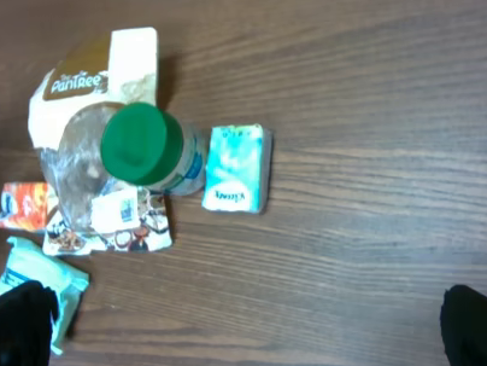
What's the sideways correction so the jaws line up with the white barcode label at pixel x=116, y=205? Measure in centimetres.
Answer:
13.5 centimetres left
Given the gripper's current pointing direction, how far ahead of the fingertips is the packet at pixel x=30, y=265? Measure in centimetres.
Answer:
around 24.7 centimetres
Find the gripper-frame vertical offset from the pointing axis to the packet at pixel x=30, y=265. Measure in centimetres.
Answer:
19.4 centimetres down
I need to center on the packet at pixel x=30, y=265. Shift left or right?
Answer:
left
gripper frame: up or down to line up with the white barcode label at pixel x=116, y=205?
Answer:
down
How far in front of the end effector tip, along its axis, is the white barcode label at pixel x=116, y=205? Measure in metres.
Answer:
around 0.249 metres
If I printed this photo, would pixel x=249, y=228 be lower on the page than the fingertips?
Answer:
no
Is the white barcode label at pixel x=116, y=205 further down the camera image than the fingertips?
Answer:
no
